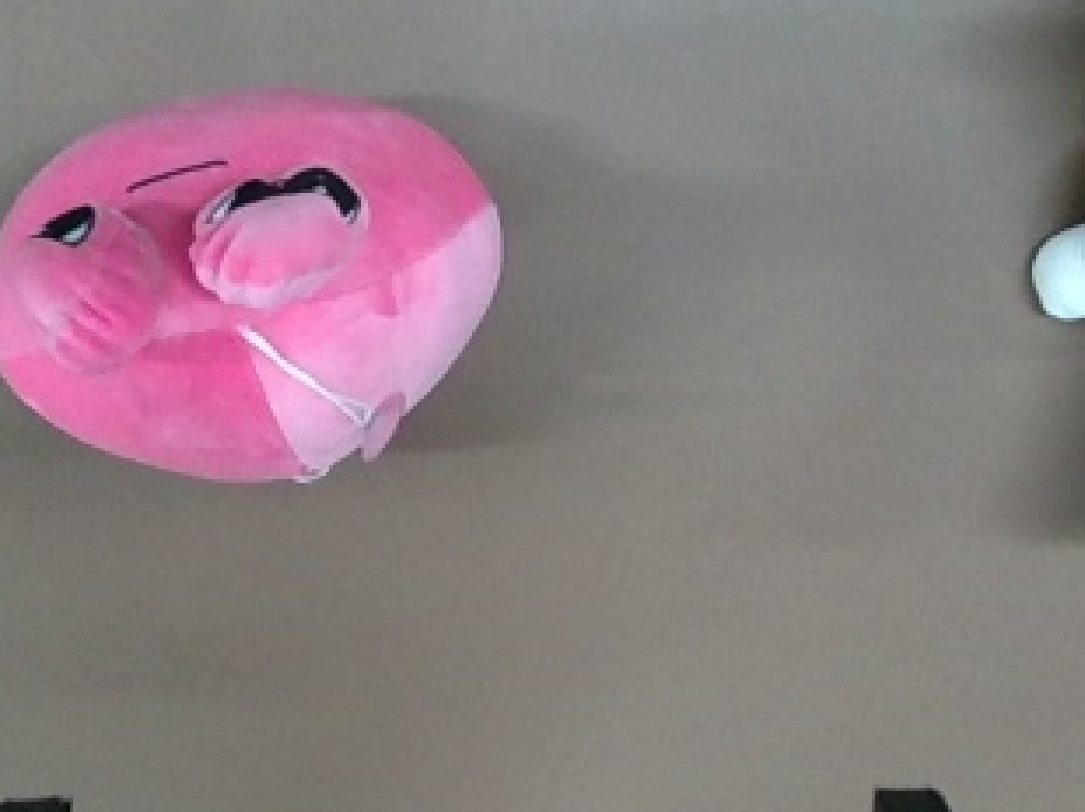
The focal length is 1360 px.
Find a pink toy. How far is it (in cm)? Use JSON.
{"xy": [232, 281], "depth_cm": 39.2}
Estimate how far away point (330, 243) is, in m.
0.396
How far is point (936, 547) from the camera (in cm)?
61.5
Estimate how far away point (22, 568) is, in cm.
61.5
